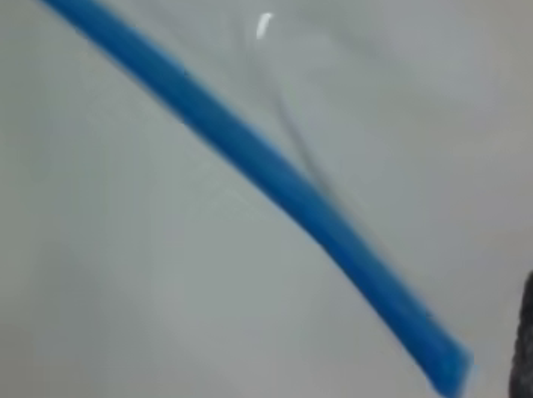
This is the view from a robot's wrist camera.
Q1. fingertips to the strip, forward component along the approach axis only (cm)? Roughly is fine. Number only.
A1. 23

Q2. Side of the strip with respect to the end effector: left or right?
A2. left

